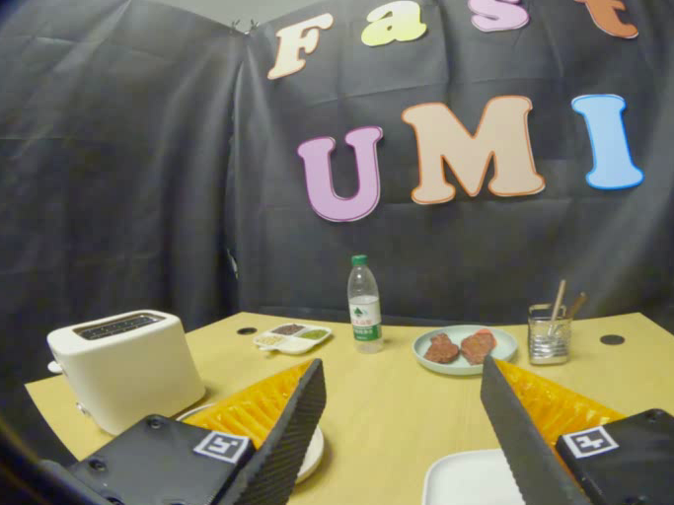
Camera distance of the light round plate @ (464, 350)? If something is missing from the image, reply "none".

about 58.1 cm

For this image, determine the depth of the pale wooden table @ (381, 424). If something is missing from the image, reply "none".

about 41.1 cm

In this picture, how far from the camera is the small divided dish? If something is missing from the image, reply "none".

about 78.0 cm

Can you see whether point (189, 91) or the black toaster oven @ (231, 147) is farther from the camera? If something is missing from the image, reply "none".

none

